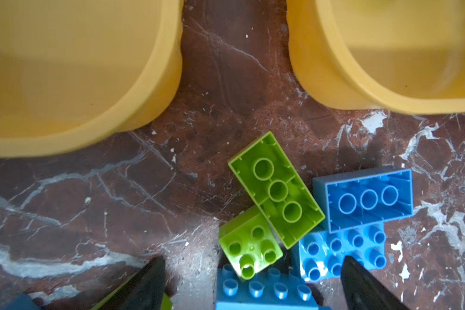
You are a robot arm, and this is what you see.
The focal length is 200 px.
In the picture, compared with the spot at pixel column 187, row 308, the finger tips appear higher.
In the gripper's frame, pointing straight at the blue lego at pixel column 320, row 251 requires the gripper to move down.
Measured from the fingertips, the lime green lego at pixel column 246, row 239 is 3cm away.
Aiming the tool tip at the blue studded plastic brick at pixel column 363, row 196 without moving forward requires 8cm to the right and 0cm up.
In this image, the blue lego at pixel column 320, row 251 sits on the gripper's right.
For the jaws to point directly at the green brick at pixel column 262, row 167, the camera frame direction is up.
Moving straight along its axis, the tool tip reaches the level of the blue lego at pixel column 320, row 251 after 3cm.
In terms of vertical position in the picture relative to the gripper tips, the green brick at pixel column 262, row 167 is further up.
